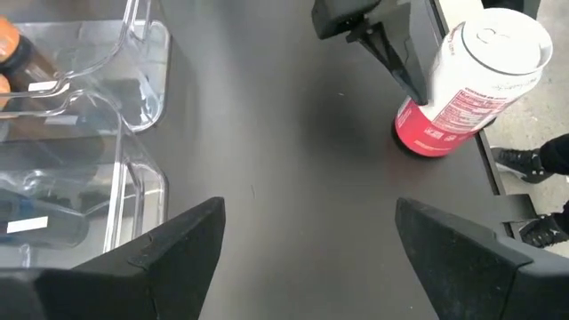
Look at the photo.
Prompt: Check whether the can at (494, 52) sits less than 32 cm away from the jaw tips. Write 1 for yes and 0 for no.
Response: 1

